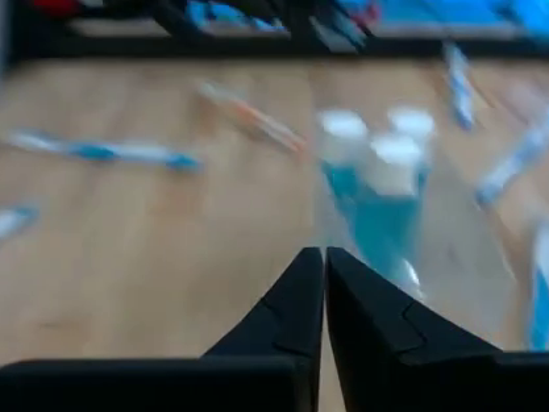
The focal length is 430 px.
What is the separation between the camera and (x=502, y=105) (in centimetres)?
45.9

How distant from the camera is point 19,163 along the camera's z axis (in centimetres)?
37.2

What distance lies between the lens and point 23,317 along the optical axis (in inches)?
9.59

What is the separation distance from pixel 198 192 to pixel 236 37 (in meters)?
0.317

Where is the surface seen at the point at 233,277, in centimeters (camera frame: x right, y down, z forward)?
(-2.5, 4.3, 26.6)

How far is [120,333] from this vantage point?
0.234 m

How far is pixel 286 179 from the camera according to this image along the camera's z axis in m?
0.350

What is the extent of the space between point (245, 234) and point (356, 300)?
223 mm

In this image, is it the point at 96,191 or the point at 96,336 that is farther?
the point at 96,191

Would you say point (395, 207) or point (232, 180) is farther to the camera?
point (232, 180)

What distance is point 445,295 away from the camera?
251 mm

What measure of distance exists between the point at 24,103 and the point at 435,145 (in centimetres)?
43.3

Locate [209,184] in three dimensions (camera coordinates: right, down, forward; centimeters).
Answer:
(-5.1, -1.7, 34.4)

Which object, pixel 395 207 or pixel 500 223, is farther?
pixel 500 223

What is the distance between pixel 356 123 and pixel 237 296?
0.120m

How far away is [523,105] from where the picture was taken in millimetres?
461

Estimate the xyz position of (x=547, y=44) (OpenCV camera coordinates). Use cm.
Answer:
(37.0, -22.0, 56.0)

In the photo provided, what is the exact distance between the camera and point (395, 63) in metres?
0.570

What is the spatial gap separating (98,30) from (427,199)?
1.630ft

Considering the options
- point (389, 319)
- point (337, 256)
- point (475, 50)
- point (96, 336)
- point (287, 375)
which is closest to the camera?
point (287, 375)

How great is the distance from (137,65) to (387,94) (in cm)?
32.8

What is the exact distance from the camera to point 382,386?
6.6 centimetres

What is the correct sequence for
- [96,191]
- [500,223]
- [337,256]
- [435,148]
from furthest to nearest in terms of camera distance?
1. [435,148]
2. [96,191]
3. [500,223]
4. [337,256]
